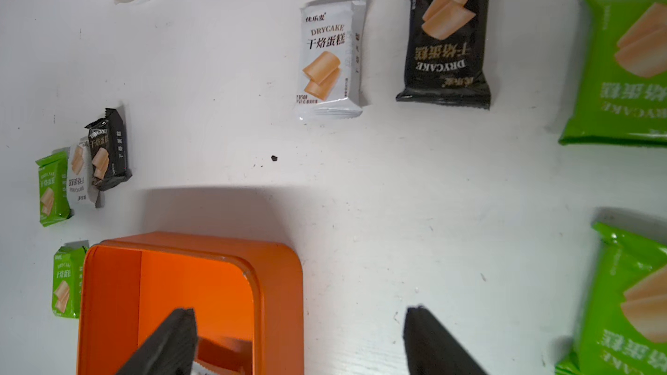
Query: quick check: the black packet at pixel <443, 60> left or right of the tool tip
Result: right
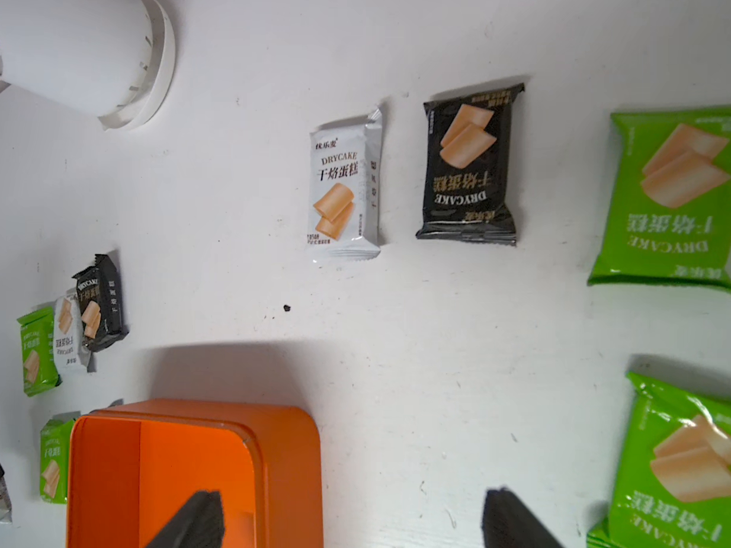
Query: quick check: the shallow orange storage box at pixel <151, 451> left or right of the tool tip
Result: left
